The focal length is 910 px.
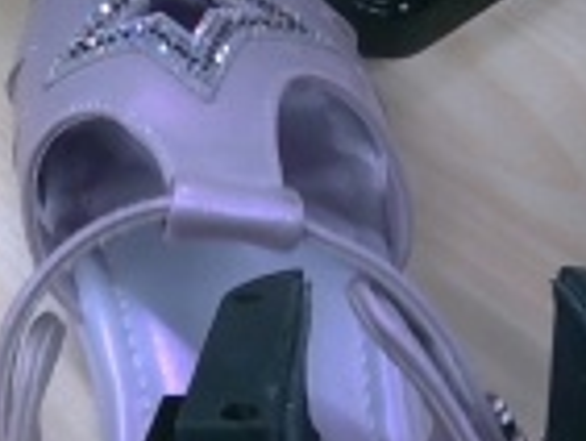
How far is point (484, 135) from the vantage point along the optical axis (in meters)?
0.203

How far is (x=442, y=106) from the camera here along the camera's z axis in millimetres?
208

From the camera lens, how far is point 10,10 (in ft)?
0.761

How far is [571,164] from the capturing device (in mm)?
197

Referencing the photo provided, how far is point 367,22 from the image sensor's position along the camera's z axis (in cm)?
21.2

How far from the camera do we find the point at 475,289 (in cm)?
17.9

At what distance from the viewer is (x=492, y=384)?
0.166 metres
